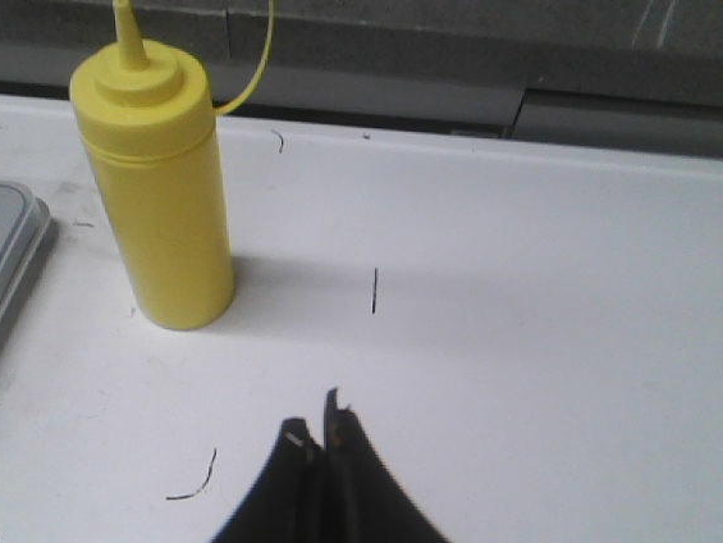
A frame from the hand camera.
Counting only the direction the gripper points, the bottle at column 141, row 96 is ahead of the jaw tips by 0.178 metres.
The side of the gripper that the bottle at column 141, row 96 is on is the left.
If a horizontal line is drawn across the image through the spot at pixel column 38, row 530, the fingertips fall above it.
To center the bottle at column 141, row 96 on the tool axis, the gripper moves 0.075 metres left and 0.055 metres up.
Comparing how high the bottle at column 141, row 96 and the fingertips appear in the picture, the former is higher.
